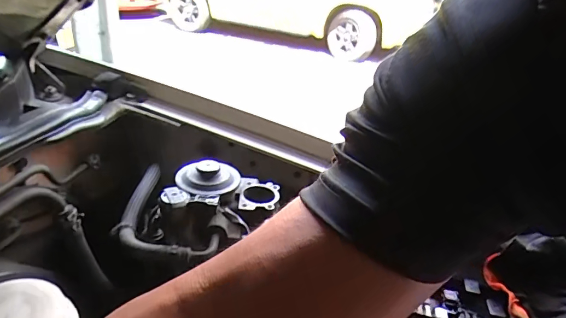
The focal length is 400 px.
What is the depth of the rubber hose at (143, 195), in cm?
40.0
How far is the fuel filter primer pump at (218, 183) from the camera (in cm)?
39.8
